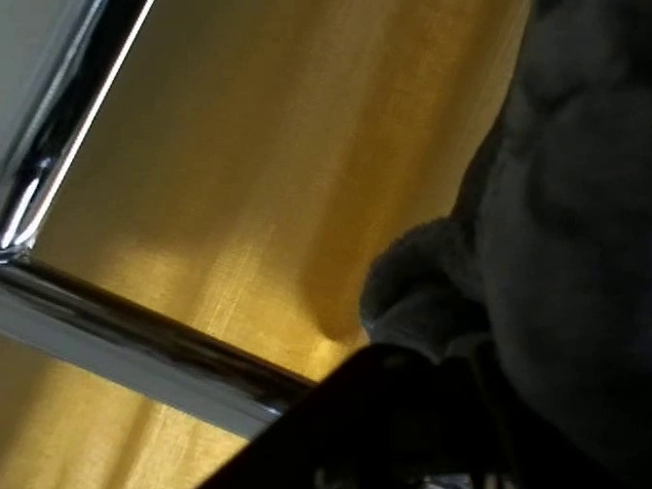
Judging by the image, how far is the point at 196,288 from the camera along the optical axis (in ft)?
3.598

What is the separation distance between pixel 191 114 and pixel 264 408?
0.944 m

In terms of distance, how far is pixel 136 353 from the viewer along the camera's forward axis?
0.232 meters

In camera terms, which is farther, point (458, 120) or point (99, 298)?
point (458, 120)

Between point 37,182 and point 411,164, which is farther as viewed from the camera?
point 411,164

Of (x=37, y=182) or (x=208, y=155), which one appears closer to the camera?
(x=37, y=182)

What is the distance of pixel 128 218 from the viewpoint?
1118 millimetres

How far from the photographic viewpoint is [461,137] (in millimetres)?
1101

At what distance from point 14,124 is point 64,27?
0.115 feet

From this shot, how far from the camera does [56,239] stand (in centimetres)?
113.6

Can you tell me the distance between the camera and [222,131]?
43.79 inches

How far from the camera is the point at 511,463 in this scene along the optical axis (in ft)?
0.299

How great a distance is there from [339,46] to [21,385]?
0.707m

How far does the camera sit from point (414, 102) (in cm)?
110.4

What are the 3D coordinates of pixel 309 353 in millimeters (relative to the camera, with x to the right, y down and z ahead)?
(-22, 163, 1084)

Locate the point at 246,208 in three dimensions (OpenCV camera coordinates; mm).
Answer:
(-117, -54, 1102)

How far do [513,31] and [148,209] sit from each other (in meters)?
0.624

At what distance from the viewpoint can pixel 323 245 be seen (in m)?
1.094

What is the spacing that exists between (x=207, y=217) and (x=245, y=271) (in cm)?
9.9

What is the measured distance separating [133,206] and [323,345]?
1.152 ft

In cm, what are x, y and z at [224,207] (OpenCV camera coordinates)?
(-14.8, -5.5, 110.4)
